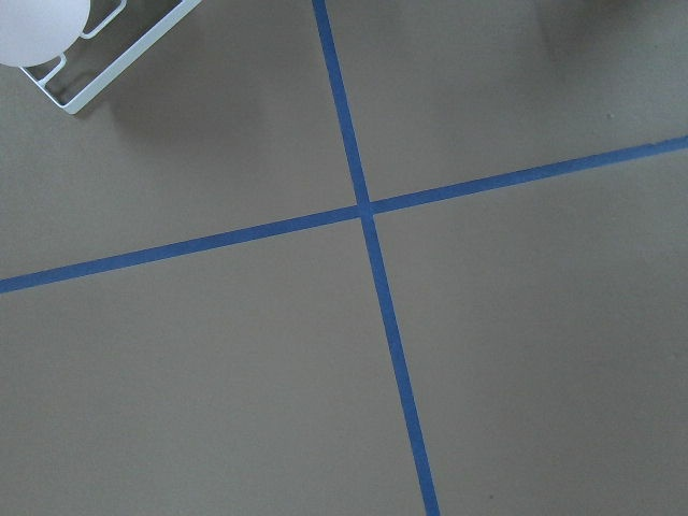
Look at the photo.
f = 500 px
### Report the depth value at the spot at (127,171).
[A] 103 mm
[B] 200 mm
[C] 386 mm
[C] 386 mm

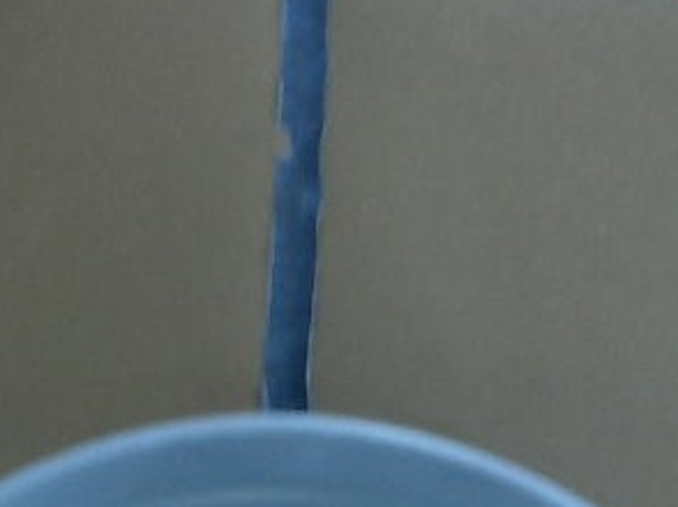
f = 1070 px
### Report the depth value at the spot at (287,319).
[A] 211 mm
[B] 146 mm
[A] 211 mm

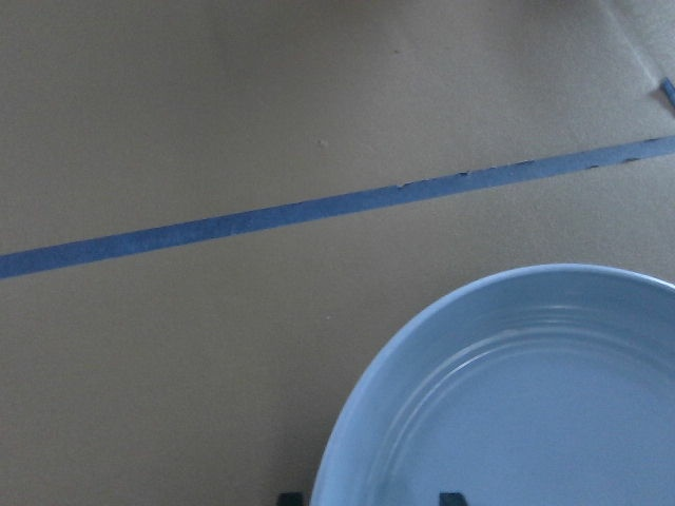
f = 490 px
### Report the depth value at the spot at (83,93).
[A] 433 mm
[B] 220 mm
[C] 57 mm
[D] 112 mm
[B] 220 mm

